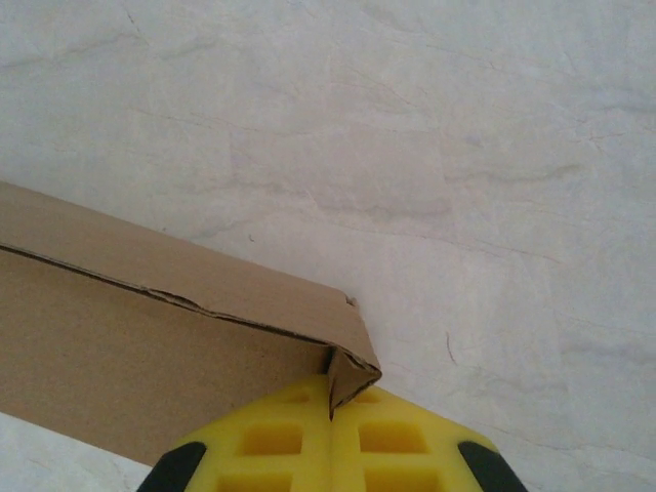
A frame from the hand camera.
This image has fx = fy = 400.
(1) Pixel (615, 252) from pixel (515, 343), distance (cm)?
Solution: Straight line: 9.4 centimetres.
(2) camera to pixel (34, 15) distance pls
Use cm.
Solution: The camera is 31.2 centimetres from pixel (34, 15).
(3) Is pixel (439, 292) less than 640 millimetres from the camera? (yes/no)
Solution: Yes
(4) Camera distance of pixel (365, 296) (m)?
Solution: Approximately 0.273 metres.
